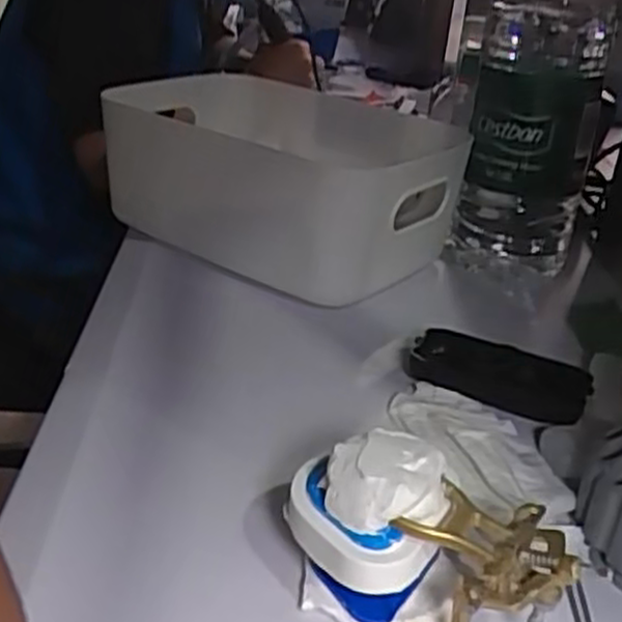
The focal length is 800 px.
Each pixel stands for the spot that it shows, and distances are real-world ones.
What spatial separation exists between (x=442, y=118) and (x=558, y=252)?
15.6 centimetres

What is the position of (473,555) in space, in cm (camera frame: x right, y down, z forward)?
(6.5, 9.8, 32.7)

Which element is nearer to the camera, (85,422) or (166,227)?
(85,422)

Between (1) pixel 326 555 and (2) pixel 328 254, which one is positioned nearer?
(1) pixel 326 555

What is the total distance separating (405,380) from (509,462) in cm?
10.4

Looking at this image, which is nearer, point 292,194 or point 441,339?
point 441,339

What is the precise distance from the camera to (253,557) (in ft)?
1.269

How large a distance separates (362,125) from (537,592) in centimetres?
51.9

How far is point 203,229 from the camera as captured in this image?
690 mm

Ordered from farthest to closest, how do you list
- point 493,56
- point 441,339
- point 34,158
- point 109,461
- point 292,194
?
point 34,158 > point 493,56 > point 292,194 > point 441,339 > point 109,461

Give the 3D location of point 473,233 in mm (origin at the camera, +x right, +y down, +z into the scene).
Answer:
(142, -68, 709)

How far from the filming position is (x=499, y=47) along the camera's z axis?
2.223 ft

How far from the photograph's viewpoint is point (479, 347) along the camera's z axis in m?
0.547

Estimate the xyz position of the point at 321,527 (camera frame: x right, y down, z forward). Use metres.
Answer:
(0.004, 0.091, 0.340)

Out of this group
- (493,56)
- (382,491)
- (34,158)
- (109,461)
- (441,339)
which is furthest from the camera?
(34,158)

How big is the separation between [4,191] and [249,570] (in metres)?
0.791

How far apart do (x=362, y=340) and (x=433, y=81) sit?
841 millimetres

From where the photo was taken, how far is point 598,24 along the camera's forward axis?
24.10 inches

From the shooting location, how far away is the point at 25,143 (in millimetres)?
987

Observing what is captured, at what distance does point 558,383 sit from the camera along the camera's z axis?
1.671ft

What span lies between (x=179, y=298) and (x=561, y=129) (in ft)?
1.064

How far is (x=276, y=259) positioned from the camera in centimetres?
66.3

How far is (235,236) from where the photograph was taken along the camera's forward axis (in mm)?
675
